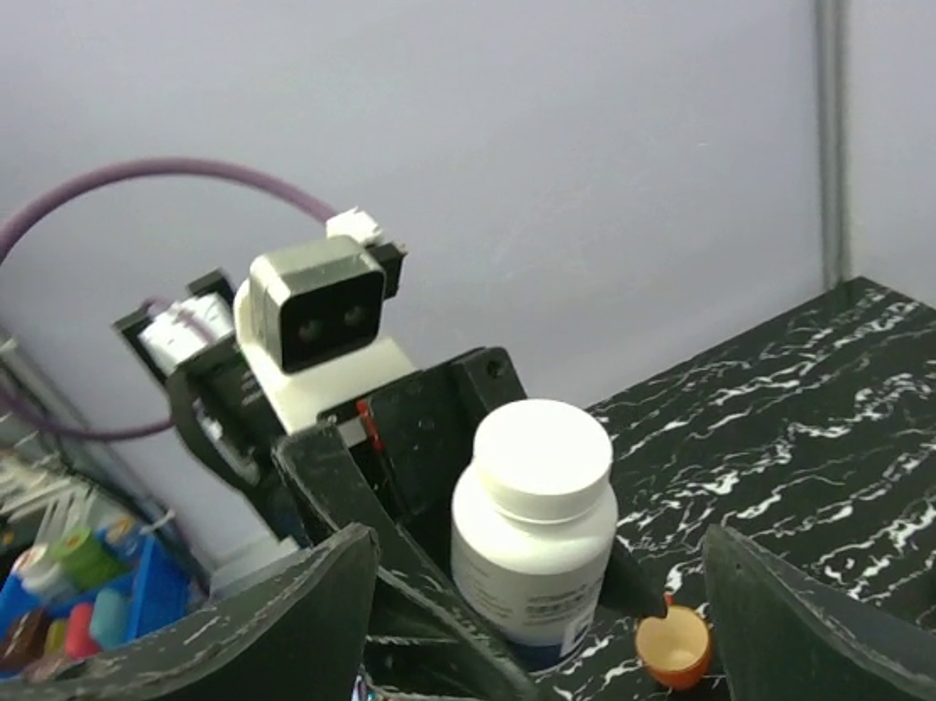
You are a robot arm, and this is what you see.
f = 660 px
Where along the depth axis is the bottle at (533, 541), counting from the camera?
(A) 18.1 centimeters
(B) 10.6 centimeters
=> A
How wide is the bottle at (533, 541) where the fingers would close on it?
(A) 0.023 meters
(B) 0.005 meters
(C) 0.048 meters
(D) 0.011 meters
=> C
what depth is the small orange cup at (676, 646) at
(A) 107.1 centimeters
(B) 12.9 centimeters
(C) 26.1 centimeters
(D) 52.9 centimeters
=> D
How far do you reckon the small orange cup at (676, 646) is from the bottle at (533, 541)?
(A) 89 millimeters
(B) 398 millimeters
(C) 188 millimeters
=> B
